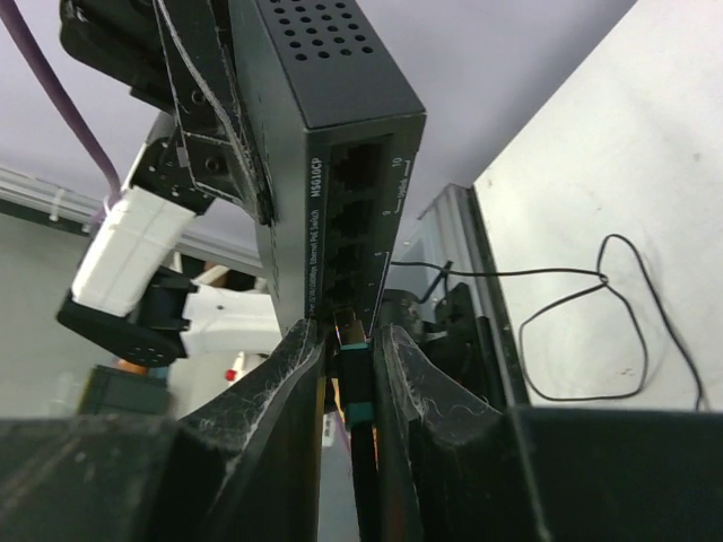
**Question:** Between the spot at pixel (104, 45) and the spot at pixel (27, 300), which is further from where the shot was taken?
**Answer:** The spot at pixel (27, 300).

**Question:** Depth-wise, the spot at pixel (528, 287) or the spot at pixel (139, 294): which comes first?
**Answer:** The spot at pixel (139, 294).

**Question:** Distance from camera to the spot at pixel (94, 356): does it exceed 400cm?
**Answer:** No.

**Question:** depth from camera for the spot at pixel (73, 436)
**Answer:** ~3.2cm.

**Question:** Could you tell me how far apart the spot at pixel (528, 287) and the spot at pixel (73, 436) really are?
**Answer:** ~56.3cm.

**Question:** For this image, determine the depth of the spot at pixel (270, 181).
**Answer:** ~15.4cm.

